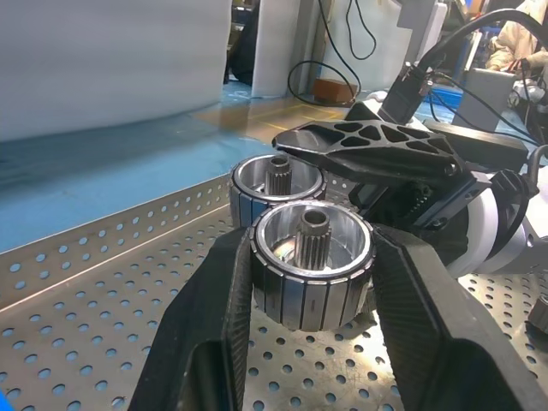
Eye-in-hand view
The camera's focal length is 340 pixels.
> Looking at this photo, what's the depth of pixel (x=515, y=200)?
17.4cm.
> Note to self: check how much farther pixel (x=306, y=16) is from the camera than pixel (x=318, y=308).
84.5cm.
> Pixel (x=294, y=346): more than 10cm from the lens or not? Write 1 for yes and 0 for no.
1
> How far does pixel (x=193, y=282) lie from the point of view of this shot?
7.6cm.
> What's the distance to pixel (x=331, y=293) from the camera position?
8.7cm.
> Guess how far pixel (x=41, y=358) is from the lens.
18.4cm.
